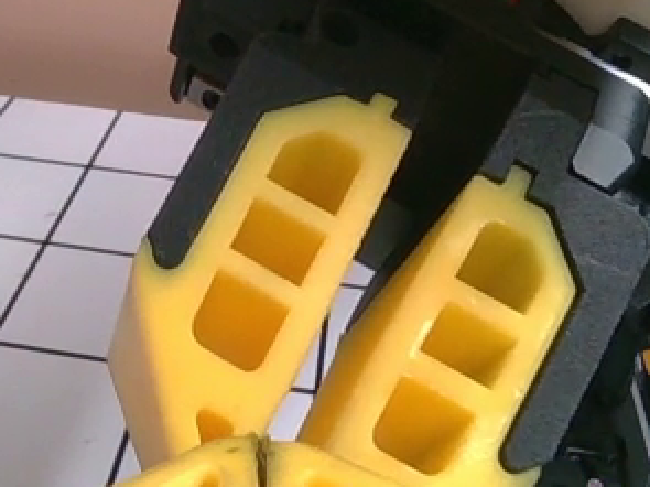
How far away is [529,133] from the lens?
12.9 cm

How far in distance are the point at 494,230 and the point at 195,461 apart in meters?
0.06

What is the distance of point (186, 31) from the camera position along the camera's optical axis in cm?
15.9

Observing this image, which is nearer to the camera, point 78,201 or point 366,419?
point 366,419

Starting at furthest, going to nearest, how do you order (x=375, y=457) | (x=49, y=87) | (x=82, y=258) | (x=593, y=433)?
(x=49, y=87) → (x=82, y=258) → (x=593, y=433) → (x=375, y=457)

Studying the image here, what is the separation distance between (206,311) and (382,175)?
3.1 cm

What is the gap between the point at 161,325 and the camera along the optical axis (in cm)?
11.3

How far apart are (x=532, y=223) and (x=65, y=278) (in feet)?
1.61

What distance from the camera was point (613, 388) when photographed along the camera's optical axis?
0.52m

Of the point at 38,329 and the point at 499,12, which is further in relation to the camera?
the point at 38,329

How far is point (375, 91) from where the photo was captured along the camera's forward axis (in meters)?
0.13

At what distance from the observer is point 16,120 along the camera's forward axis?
0.72m

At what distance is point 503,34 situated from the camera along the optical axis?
0.439 ft

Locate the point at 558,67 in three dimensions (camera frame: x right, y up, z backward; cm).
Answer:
(3.5, 2.7, -13.5)

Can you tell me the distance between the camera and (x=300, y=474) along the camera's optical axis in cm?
8.5

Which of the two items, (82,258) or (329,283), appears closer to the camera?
(329,283)

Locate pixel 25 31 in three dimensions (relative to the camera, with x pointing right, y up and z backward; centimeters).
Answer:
(-28.1, 19.8, -78.3)

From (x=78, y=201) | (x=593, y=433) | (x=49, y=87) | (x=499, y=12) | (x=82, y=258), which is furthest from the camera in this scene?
(x=49, y=87)

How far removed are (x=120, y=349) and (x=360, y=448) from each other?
0.118 feet

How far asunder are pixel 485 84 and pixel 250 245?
46 millimetres

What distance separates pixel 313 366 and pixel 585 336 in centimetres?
40.4

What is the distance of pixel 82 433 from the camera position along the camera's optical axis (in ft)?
1.57

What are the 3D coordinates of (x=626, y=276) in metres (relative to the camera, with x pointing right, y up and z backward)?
(0.042, -0.004, -0.127)
